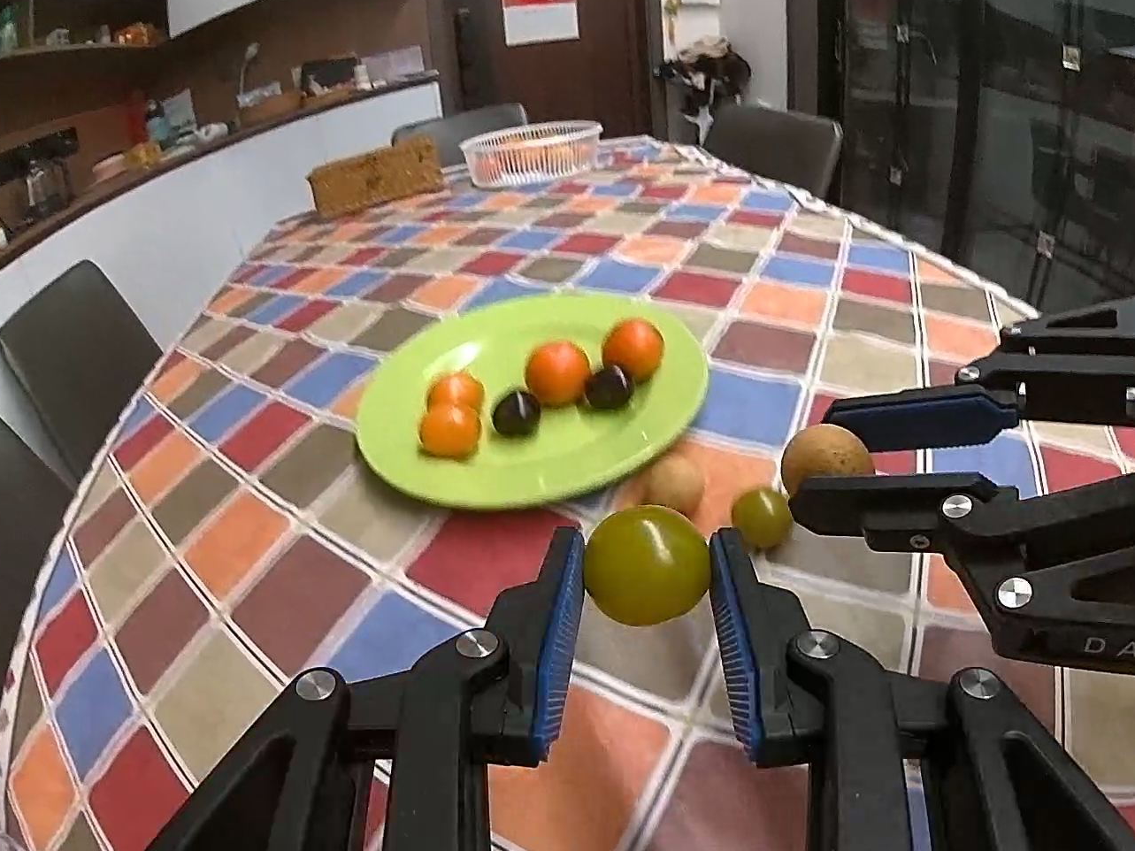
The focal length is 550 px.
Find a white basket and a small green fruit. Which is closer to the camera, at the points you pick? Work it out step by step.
White basket: pixel (531, 151), depth: about 84.0 cm
Small green fruit: pixel (761, 517), depth: about 22.6 cm
Depths: 22.6 < 84.0
Closer: small green fruit
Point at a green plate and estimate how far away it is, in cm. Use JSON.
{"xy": [511, 477], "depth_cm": 26.5}
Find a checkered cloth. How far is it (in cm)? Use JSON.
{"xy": [299, 583], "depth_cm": 22.3}
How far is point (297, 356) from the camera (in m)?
0.415
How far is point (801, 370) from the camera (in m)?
0.350
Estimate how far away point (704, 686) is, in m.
0.184
